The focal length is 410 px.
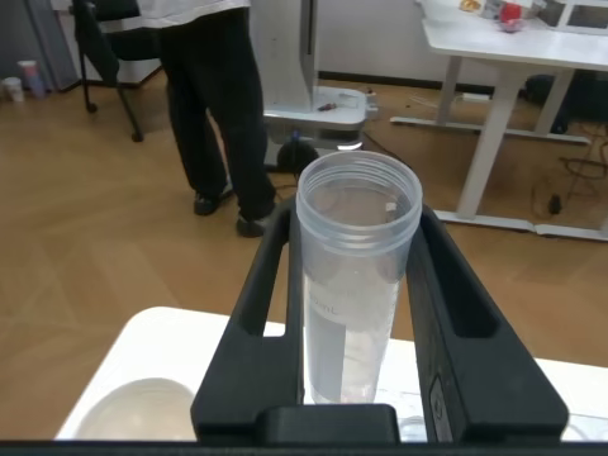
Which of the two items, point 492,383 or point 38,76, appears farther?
point 38,76

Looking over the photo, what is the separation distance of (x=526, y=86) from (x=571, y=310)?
208.3cm

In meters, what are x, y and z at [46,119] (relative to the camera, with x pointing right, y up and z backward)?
(-1.476, 0.621, -2.373)

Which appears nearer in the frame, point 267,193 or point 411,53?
point 267,193

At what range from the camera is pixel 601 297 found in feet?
4.648

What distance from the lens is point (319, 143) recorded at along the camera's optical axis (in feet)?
6.198

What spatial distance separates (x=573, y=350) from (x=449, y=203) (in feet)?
2.636

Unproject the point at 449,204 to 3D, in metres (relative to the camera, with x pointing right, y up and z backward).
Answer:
(0.661, 0.107, -1.840)

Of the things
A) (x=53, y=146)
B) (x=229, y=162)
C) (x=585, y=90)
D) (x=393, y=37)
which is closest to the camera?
(x=229, y=162)

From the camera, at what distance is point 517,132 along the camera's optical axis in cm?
241.4

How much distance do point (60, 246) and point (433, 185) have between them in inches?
63.78

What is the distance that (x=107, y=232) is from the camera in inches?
63.96

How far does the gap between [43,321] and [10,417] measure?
307 millimetres

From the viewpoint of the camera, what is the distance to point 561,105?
2350mm

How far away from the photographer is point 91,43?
182.9 cm

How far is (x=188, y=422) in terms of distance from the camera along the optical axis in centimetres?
24.6

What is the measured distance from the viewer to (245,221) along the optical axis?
1.573 m

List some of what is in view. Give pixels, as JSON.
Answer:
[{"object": "emptied tube", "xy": [354, 285]}]
